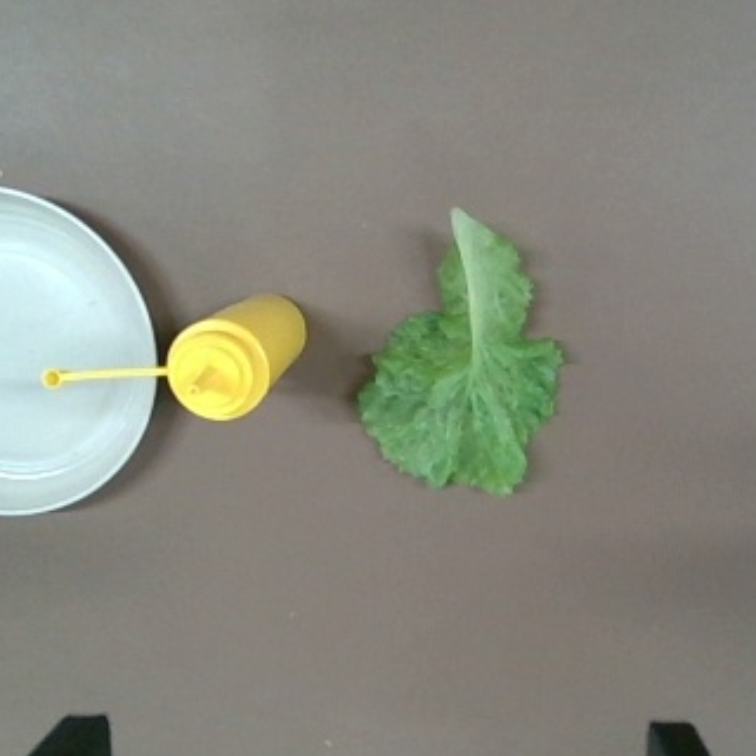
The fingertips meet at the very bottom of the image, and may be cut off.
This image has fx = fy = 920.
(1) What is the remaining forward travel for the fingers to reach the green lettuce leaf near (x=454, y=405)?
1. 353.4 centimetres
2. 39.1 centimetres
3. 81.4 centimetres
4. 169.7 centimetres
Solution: 2
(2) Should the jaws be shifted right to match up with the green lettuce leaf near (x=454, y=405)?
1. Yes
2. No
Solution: 1
